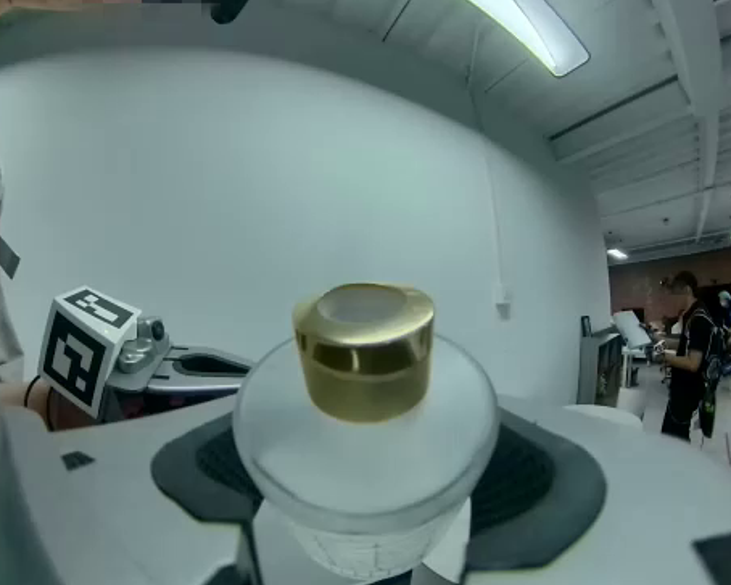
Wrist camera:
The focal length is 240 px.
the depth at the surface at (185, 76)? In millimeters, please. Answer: About 539 mm from the camera.
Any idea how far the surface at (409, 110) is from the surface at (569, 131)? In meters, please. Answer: It's about 1.580 m.
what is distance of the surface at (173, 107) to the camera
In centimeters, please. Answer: Depth: 53.1 cm.
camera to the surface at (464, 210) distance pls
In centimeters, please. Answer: 98.4 cm or so.
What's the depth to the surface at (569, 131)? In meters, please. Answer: About 1.361 m from the camera.
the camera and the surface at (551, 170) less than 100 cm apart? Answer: nope
